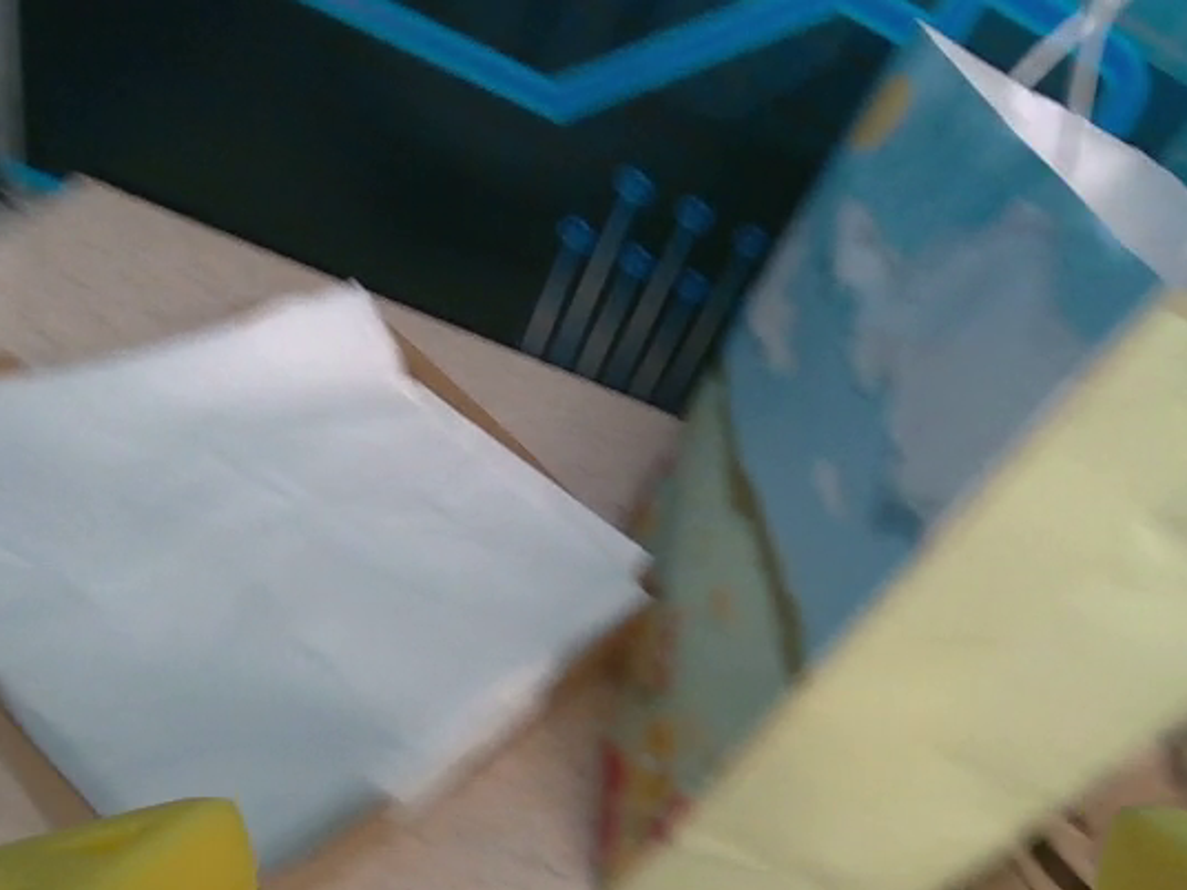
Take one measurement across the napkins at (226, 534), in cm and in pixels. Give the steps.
True size ≈ 20.8 cm
Edges: (65, 370), (458, 769)
Size in pixels = √((458 - 65)² + (769 - 370)²) = 560 px
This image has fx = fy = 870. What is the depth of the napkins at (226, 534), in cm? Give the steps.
Distance from the camera = focal length · true size / size in pixels = 870 · 20.8 / 560 = 32.3 cm
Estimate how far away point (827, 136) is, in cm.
45.6
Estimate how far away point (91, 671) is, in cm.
25.0
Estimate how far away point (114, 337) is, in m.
0.40
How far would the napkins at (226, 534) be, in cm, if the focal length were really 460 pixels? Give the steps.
Distance from the camera = focal length · true size / size in pixels = 460 · 20.8 / 560 = 17.1 cm
